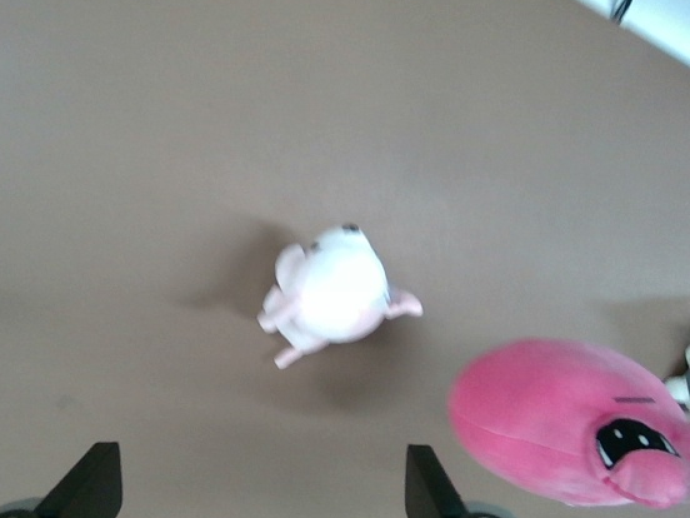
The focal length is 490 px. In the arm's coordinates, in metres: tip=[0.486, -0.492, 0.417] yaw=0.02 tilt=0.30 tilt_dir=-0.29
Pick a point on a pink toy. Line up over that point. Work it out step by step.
Pink toy: at (563, 418)
Going straight down, the gripper lands at: (180, 283)
Offset right in the image ≈ 0.258 m
Offset up in the image ≈ -0.074 m
Image right, in the arm's axes = (cos(yaw), sin(yaw)) = (cos(0.02), sin(0.02)) = (1.000, 0.020)
Image up, in the arm's axes = (-sin(yaw), cos(yaw)) = (-0.020, 1.000)
Move = offset right × image right + offset up × image up = 0.258 × (1.000, 0.020) + (-0.074) × (-0.020, 1.000) = (0.259, -0.069) m
New position = tip + move = (0.486, -0.492) + (0.259, -0.069) = (0.745, -0.561) m
Length of the move = √(0.259² + (-0.069)²) = 0.268 m
Lined up to begin with (within 0.02 m)? 0.268 ≥ 0.02, so no
